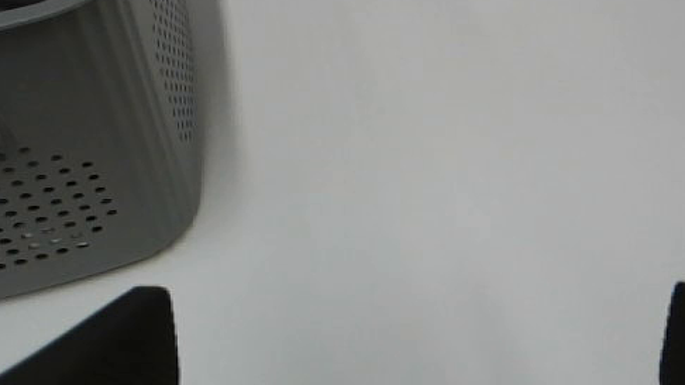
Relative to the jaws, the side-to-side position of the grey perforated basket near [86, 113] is 14.7 centimetres left.
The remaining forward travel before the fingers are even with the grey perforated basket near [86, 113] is 20.1 centimetres.
